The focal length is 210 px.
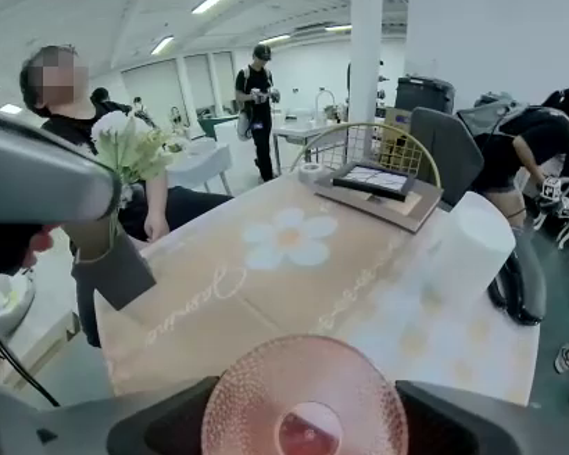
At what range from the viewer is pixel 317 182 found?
0.465m

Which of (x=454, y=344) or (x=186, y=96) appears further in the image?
(x=186, y=96)

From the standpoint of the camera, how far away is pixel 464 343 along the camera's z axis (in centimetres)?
16.5

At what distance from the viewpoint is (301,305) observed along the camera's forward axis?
245mm

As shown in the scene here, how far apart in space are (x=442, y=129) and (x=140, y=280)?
1.145m

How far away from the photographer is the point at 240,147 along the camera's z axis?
3850 mm

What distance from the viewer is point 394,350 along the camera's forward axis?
17.9cm

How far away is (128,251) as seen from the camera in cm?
27.7

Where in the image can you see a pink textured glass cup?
(304,454)

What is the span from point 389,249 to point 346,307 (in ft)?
0.441

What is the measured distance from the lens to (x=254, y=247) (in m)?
0.350

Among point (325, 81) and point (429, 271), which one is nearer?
point (429, 271)

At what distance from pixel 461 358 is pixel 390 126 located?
790 mm

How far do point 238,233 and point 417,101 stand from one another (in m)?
2.403

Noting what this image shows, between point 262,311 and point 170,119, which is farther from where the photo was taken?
point 170,119

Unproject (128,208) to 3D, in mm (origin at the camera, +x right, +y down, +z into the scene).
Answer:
(-523, -83, 643)

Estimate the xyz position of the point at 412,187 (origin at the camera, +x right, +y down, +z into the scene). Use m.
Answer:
(0.258, -0.091, 0.388)

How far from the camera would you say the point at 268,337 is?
0.704ft
